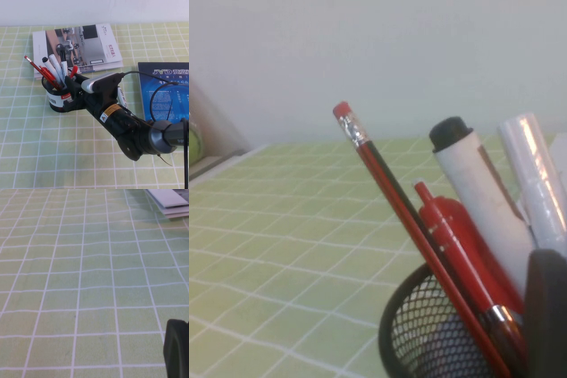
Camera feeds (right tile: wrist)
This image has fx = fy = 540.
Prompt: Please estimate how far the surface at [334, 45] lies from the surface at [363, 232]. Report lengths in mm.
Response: about 328 millimetres

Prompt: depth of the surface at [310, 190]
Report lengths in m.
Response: about 0.623 metres

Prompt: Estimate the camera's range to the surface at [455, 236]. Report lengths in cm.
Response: about 18.7 centimetres

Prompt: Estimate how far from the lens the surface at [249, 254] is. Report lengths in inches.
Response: about 20.1 inches

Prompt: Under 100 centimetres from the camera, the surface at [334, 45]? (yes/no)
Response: yes

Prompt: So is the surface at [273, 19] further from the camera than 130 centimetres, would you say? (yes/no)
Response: no

